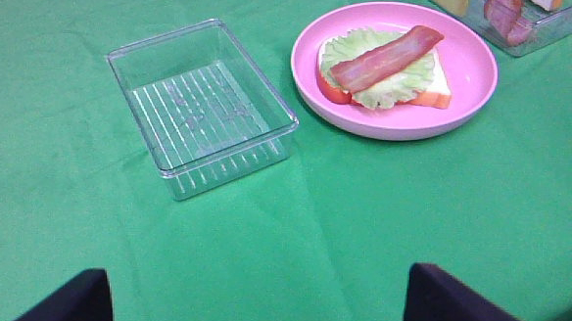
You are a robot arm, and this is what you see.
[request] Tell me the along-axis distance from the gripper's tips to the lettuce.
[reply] Roughly 0.389 m
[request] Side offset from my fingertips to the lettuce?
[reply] 0.155 m to the right
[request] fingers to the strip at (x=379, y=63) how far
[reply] Roughly 0.432 m
